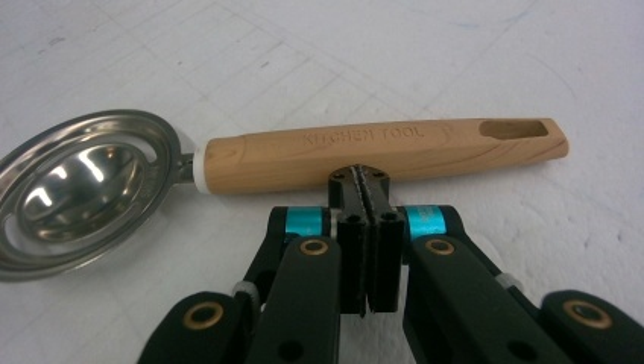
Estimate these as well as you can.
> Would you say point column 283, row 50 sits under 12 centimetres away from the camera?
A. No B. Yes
A
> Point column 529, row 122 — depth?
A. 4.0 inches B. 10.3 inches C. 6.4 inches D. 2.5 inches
A
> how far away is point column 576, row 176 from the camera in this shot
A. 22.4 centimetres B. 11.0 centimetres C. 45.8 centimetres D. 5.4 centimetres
B
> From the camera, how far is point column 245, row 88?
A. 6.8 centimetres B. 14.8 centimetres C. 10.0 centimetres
B
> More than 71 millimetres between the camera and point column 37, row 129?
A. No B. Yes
B
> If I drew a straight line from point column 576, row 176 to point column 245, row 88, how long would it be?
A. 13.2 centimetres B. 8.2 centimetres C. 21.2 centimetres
A
